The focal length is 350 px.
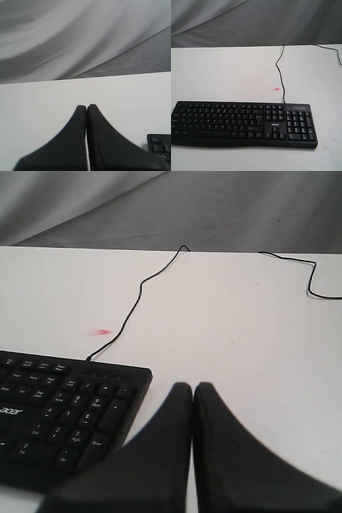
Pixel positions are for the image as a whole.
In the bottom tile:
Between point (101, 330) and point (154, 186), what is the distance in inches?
32.44

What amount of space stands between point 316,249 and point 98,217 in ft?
2.508

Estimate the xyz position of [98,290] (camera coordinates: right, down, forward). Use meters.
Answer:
(-0.120, -0.086, 0.584)

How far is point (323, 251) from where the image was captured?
1179 millimetres

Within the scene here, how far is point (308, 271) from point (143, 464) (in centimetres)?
59.8

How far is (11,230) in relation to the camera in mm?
1304

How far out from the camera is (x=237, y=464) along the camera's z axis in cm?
6.8

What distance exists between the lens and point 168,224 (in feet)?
3.969

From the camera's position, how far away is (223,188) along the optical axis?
1116mm

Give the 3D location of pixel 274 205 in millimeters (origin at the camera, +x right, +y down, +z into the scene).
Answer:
(339, -446, 1122)

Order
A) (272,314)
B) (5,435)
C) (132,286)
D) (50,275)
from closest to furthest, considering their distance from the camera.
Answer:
(5,435)
(272,314)
(132,286)
(50,275)

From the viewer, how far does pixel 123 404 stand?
334mm

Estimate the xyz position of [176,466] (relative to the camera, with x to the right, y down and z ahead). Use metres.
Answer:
(0.001, 0.023, 0.067)

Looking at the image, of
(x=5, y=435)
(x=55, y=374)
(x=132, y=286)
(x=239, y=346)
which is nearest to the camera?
(x=5, y=435)

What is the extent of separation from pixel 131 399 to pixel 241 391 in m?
0.118

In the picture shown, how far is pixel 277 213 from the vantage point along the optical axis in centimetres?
113.6

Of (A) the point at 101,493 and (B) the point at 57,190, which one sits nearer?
(A) the point at 101,493

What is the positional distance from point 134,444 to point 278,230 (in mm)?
1220

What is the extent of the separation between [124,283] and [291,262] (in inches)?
11.99

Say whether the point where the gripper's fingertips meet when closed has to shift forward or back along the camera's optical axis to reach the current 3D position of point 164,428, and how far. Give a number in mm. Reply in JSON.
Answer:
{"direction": "back", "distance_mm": 36}

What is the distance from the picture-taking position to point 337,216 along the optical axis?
43.46 inches

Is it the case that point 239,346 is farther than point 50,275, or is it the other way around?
point 50,275

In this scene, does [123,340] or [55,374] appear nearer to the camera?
[55,374]

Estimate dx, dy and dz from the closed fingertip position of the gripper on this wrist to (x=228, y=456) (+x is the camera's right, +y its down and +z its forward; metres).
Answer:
(0.004, -0.006, -0.050)

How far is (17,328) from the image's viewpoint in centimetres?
50.2

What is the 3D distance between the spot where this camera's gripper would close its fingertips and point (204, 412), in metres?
0.029

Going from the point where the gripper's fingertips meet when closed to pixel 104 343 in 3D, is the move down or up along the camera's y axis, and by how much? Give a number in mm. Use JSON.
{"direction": "up", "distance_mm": 27}
